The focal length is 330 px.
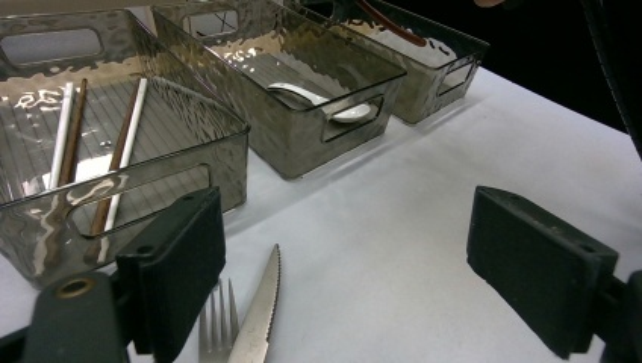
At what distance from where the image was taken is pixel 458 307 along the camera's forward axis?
0.784ft

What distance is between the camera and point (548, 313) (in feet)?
0.232

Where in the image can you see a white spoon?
[315, 99]

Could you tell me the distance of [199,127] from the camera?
0.307m

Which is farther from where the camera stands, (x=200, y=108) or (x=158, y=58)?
(x=158, y=58)

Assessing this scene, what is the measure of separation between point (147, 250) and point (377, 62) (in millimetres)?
336

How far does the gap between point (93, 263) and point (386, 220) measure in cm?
22.1

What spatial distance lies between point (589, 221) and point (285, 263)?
1.021 feet

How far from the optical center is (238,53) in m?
0.481

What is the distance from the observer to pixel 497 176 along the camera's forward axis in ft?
1.183

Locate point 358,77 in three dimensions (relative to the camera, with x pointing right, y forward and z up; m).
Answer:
(0.043, 0.383, 0.122)

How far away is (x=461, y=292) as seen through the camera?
0.817ft

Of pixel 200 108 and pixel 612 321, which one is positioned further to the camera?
pixel 200 108

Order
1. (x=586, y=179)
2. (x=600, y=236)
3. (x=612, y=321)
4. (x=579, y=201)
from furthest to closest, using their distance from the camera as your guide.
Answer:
(x=586, y=179), (x=579, y=201), (x=600, y=236), (x=612, y=321)

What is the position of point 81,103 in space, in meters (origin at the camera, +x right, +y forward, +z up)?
(-0.246, 0.334, 0.080)

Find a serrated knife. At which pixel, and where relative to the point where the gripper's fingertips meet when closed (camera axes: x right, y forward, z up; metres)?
[261,310], offset (-0.048, 0.096, -0.075)

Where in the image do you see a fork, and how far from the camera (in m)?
(218, 325), 0.204 m

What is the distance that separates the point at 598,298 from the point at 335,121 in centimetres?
32.0

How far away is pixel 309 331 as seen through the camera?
0.694 feet

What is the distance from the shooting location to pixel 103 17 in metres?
0.344
